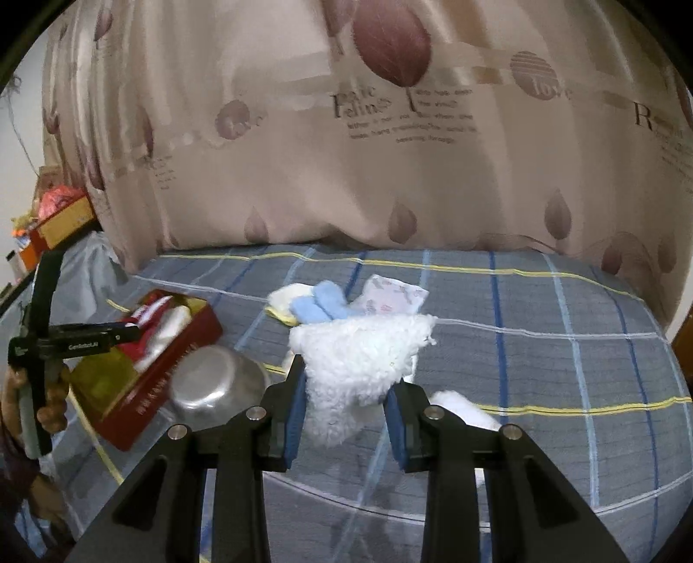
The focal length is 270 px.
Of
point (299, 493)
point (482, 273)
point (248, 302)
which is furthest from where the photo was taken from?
point (248, 302)

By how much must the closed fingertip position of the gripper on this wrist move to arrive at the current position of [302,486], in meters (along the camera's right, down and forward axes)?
(-0.035, 0.119, 0.044)

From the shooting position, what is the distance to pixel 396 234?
42.3cm

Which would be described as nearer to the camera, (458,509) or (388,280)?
(458,509)

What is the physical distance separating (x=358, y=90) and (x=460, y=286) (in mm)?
296

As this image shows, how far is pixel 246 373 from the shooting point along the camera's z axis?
24.9 cm

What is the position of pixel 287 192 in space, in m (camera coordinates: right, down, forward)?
(-0.101, -0.179, 0.437)

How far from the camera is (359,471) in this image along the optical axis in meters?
0.181

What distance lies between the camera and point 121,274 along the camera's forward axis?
2.624ft

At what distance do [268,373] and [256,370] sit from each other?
0.016 m

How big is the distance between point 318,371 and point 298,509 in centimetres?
14.7

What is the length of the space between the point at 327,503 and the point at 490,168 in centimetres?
41.5

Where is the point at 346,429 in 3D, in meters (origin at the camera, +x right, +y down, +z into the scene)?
(0.000, 0.055, 0.099)

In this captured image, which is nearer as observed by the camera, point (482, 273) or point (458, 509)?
point (458, 509)

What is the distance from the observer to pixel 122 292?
1.679 feet

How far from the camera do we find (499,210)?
33.6 cm

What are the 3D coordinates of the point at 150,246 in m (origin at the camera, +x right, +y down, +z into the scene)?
(-0.597, -0.146, 0.652)

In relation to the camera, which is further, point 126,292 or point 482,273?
point 126,292

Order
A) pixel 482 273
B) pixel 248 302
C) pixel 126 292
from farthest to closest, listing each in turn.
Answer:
pixel 126 292 → pixel 248 302 → pixel 482 273

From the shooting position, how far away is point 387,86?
25.3 cm

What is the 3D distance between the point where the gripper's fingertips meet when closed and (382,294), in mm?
220

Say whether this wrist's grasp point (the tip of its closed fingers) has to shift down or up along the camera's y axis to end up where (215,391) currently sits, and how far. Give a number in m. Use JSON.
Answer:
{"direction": "down", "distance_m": 0.054}

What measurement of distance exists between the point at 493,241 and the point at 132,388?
53.2 centimetres

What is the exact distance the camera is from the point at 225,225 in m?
0.511

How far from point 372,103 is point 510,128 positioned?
189 mm

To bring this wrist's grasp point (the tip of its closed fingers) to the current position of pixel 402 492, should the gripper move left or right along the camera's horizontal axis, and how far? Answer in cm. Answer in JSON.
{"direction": "right", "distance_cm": 4.3}

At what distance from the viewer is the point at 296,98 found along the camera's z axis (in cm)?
33.6
